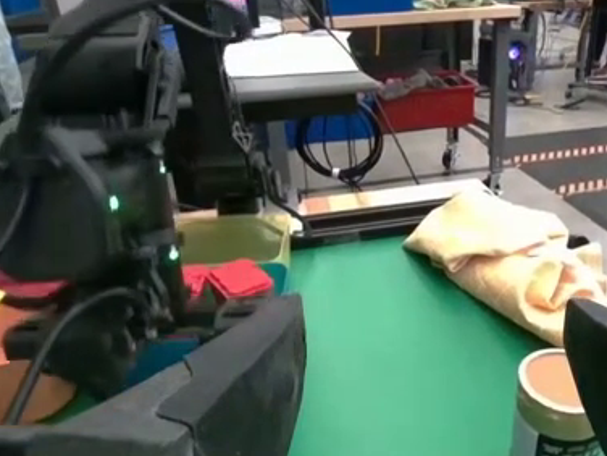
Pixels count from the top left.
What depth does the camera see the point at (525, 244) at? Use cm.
~56.7 centimetres.
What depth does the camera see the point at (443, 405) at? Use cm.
~45.1 centimetres.
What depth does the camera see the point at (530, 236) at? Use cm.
~57.8 centimetres.
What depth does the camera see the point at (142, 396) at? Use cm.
~6.7 centimetres.
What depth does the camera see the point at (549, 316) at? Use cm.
~49.0 centimetres.
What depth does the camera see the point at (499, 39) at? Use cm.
~245.7 centimetres.
